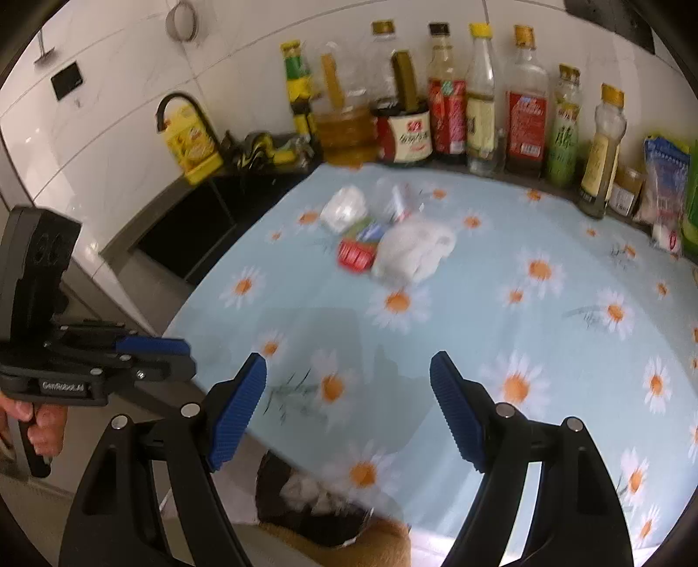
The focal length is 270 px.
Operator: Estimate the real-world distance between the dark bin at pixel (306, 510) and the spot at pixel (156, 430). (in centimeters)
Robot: about 59.9cm
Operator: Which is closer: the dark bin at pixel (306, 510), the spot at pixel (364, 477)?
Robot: the spot at pixel (364, 477)
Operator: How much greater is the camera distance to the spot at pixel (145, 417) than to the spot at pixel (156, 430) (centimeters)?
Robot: about 66.7cm
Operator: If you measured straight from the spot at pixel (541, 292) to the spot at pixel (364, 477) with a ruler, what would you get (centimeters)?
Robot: about 23.0cm
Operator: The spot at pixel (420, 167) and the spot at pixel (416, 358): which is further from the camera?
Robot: the spot at pixel (420, 167)
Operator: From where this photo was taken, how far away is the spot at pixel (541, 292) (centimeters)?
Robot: about 21.4cm
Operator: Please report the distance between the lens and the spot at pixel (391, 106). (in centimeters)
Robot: about 33.5cm
